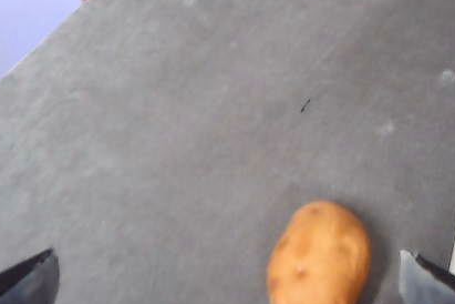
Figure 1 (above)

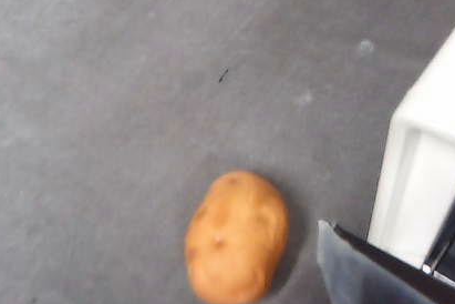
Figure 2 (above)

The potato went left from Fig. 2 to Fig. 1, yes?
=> No
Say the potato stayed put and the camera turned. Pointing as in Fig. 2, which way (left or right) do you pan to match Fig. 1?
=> Left
